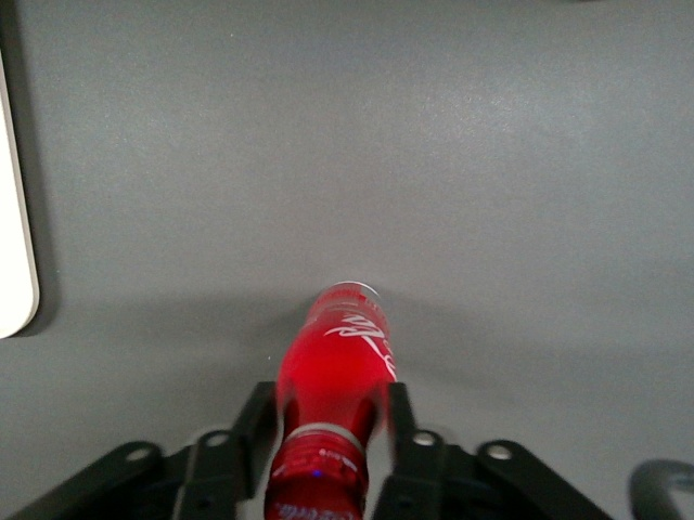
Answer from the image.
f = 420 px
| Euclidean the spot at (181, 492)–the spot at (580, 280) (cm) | 27.7 |
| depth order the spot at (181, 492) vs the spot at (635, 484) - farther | spot at (635, 484) |
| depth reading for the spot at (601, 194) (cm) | 27.5 |
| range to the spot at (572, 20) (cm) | 26.1 |
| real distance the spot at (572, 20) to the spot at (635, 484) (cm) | 32.5 |
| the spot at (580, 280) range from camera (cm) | 28.3 |
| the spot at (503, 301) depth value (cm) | 28.5 |
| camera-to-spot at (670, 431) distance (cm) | 29.5 |
